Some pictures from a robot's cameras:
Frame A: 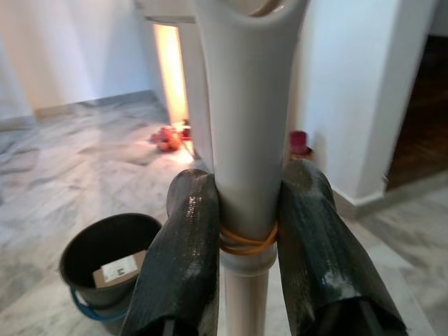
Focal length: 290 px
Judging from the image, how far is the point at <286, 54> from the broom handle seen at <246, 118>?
around 1.7 centimeters

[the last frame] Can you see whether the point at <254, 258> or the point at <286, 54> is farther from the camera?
the point at <254, 258>

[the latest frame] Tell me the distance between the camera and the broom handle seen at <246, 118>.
around 6.9 centimeters

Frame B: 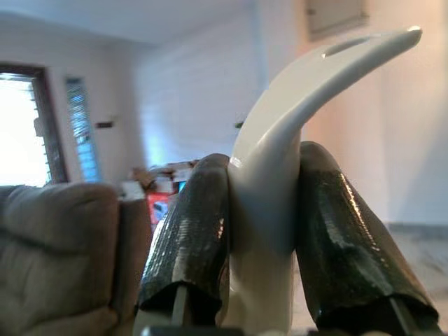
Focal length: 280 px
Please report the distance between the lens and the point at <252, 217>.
around 7.5 centimeters

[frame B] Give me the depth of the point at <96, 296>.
around 87.9 centimeters

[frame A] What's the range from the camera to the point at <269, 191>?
around 8.0 centimeters

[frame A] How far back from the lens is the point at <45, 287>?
around 103.9 centimeters

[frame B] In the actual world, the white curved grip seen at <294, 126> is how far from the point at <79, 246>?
around 98.0 centimeters

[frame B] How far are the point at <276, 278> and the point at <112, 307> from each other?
around 100.7 centimeters

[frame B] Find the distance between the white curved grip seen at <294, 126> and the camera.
around 6.6 centimeters

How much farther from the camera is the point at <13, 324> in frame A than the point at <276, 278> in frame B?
84.8 centimeters

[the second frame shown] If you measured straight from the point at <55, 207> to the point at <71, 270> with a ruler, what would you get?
around 20.9 centimeters

